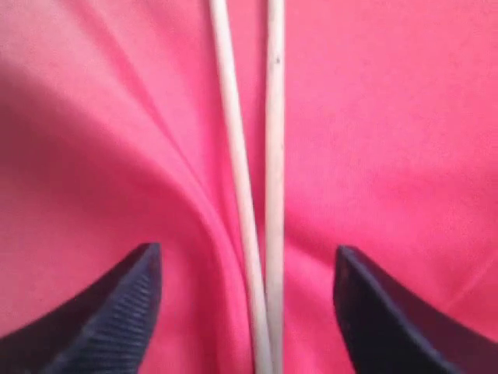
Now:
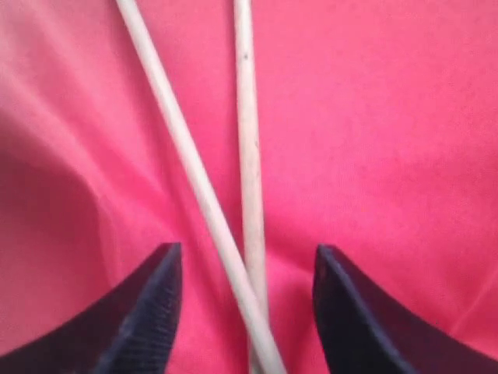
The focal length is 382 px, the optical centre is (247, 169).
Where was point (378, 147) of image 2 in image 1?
[392, 158]
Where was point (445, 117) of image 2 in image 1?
[455, 135]
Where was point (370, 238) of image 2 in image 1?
[376, 237]
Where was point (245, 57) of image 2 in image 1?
[277, 60]
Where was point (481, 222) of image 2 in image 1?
[474, 230]
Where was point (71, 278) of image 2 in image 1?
[99, 256]
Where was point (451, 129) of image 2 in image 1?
[459, 146]
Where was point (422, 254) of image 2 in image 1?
[419, 254]
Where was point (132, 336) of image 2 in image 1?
on the gripper
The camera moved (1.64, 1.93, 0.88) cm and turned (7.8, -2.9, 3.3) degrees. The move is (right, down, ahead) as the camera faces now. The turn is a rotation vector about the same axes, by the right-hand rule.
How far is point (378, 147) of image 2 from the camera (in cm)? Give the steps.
Match in image 1: (392, 158)
Lens distortion: small
Without the rotation = (392, 158) rotated by (-7.8, 2.9, -3.3) degrees = (416, 201)
Parallax in y = 201 - 147 = 54 px
Pixels from centre = 201 - 169 = 32 px
Depth = (focal length × move down - pixels from centre × move ahead) / parallax = (382 × 1.93 - 32 × 0.88) / 54 = (737.26 - 28.16) / 54 = 709.1 / 54 = 13.1 cm
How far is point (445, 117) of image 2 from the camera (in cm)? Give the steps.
Match in image 1: (455, 135)
Lens distortion: small
Without the rotation = (455, 135) rotated by (-7.8, 2.9, -3.3) degrees = (479, 174)
Parallax in y = 174 - 117 = 57 px
Pixels from centre = 174 - 169 = 5 px
Depth = (focal length × move down - pixels from centre × move ahead) / parallax = (382 × 1.93 - 5 × 0.88) / 57 = (737.26 - 4.4) / 57 = 732.86 / 57 = 12.9 cm
